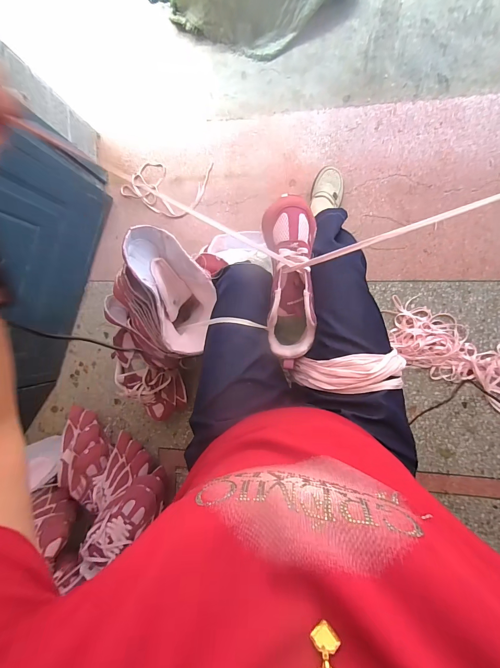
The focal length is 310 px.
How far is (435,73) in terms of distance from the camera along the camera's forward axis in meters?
0.96

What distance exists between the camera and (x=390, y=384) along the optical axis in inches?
18.70

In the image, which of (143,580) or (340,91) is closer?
(143,580)

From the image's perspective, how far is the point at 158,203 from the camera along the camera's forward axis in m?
1.03

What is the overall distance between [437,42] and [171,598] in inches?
57.93

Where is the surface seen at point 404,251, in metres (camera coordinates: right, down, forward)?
(0.442, -0.235, 0.894)

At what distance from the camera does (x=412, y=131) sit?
36.41 inches

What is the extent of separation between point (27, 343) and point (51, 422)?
331mm

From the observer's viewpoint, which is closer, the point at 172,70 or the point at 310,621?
the point at 310,621

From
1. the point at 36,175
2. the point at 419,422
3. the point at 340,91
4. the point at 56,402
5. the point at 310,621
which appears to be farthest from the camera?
the point at 56,402

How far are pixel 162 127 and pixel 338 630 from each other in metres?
1.30

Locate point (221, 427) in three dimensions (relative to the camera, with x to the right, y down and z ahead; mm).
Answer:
(-45, 147, 492)

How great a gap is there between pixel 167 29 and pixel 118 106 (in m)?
0.36

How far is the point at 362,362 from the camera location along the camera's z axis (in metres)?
0.47

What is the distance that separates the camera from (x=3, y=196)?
0.69 metres

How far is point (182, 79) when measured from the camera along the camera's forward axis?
109.2 cm

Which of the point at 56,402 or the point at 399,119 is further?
the point at 56,402

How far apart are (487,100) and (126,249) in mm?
1147

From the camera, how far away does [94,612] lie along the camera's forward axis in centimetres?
17.2

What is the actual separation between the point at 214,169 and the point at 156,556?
1.06m

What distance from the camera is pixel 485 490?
2.911ft

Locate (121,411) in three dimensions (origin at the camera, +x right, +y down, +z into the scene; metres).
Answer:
(-0.433, 0.262, 1.055)

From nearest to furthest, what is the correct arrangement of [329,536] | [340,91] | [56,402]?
[329,536] < [340,91] < [56,402]
